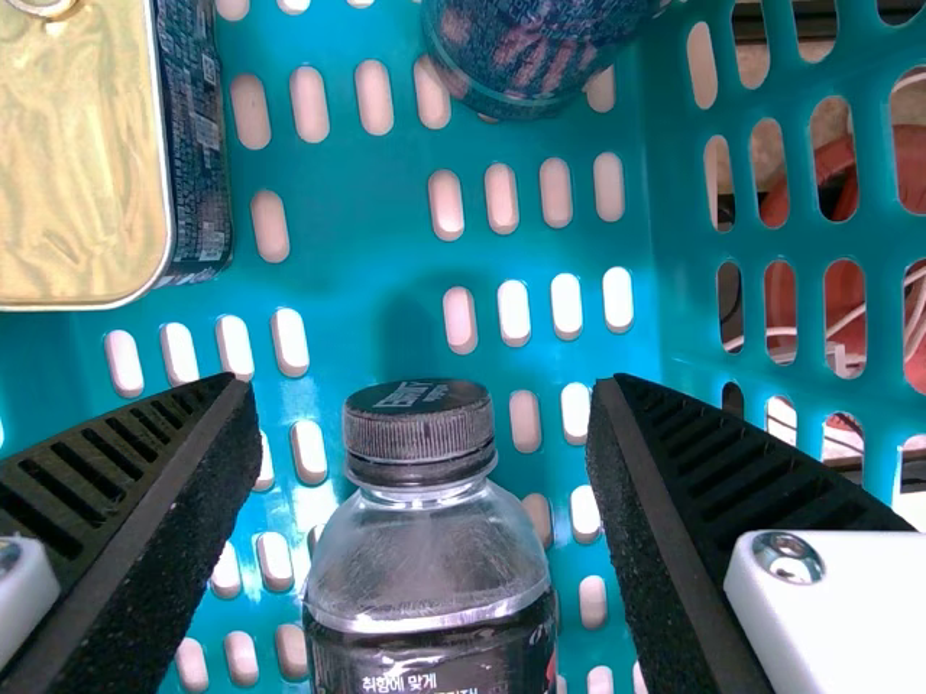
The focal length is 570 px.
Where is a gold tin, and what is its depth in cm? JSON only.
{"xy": [88, 223], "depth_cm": 12.7}
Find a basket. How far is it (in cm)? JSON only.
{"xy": [368, 275], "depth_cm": 18.3}
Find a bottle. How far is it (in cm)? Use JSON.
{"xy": [428, 599], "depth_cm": 12.9}
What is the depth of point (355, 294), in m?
0.184
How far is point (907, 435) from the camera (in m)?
0.111
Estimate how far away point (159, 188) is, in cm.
12.7
